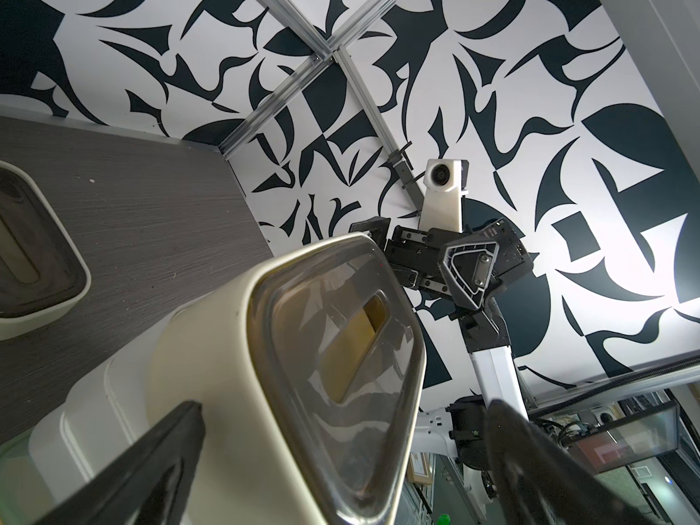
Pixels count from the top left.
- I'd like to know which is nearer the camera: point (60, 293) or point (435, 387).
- Out of point (60, 293) and point (435, 387), closest to the camera is point (60, 293).
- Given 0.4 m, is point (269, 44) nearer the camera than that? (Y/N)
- N
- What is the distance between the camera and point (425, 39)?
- Point (425, 39) has a depth from the camera of 0.723 m.
